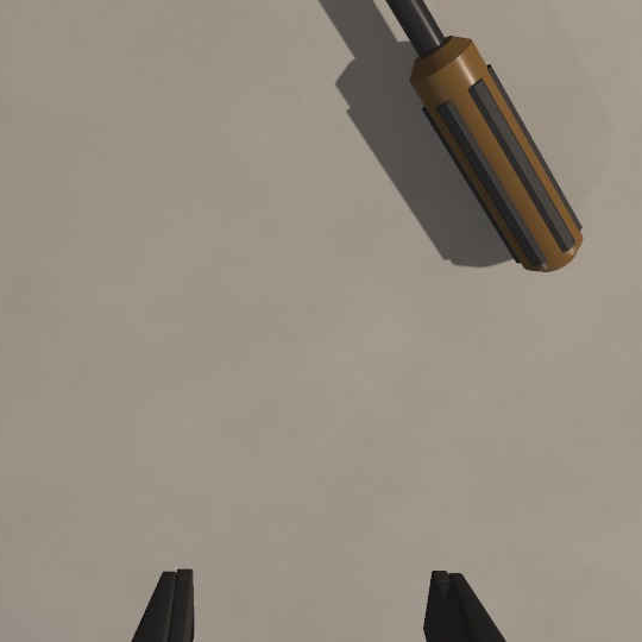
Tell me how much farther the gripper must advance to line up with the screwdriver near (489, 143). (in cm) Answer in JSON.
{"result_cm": 7.5}
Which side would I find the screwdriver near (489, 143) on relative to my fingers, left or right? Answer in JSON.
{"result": "right"}
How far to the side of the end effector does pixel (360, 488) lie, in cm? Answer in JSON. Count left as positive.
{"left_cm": -2.2}
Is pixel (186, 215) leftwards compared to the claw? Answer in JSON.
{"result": true}
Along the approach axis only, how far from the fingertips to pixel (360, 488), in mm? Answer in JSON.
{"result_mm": 91}
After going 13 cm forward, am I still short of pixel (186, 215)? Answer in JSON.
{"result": false}
